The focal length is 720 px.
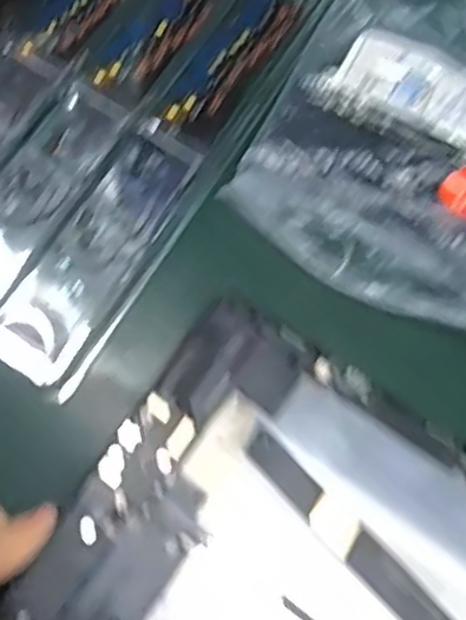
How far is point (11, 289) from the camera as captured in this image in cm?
31.2

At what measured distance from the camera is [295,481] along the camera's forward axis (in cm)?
28.6

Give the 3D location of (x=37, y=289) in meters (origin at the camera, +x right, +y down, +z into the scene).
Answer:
(-0.089, -0.010, 0.315)

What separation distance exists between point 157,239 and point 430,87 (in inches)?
6.21

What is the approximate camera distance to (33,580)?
0.26 metres

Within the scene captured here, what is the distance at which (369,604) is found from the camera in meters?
0.28

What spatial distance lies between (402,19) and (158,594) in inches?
11.78

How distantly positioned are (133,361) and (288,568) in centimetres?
10.6

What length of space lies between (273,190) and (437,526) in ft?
0.52

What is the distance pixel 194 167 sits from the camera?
1.133 ft

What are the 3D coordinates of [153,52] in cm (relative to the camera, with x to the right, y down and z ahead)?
(-4.2, -13.7, 36.4)

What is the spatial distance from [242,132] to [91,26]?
0.10 m

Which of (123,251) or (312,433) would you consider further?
(123,251)

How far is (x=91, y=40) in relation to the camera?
14.12 inches

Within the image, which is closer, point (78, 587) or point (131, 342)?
point (78, 587)

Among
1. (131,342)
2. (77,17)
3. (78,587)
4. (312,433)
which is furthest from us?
(77,17)

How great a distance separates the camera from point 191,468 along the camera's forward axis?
28.2cm

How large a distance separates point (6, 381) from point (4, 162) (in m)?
0.11

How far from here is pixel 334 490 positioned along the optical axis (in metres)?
0.29

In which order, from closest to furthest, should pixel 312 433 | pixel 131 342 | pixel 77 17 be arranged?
pixel 312 433 → pixel 131 342 → pixel 77 17

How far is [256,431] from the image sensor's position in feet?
0.95

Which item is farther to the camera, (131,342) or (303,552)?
(131,342)

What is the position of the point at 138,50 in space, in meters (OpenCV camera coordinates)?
(-0.050, -0.138, 0.363)
